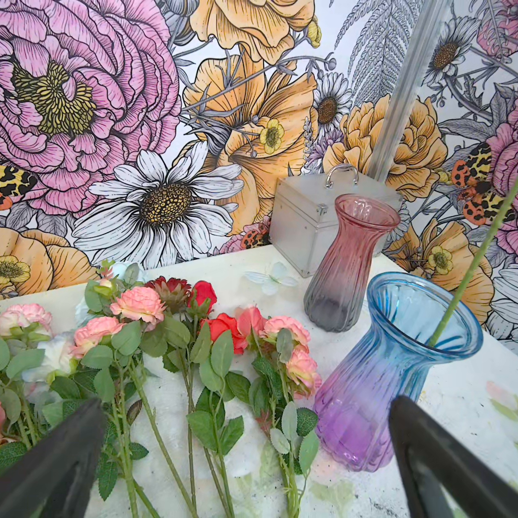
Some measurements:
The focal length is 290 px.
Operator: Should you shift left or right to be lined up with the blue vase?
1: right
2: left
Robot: 1
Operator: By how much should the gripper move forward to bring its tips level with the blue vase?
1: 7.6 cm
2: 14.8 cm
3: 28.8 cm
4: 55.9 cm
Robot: 2
